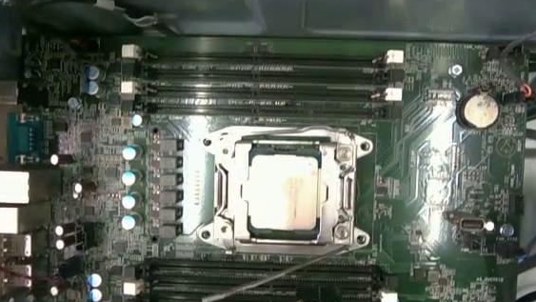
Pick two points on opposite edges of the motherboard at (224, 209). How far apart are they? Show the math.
Physical size ≈ 28.9 cm
Edge pixels: (49, 208), (521, 213)
Size in pixels = √((521 − 49)² + (213 − 208)²) = 472 px
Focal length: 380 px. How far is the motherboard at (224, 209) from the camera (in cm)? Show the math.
Distance = focal length × physical size ÷ size in pixels = 380 × 28.9 ÷ 472 = 23.3 cm
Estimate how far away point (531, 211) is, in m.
0.242
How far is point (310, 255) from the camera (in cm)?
23.0
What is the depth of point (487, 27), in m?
0.202
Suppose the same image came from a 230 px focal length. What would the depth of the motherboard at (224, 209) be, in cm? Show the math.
Distance = focal length × physical size ÷ size in pixels = 230 × 28.9 ÷ 472 = 14.1 cm
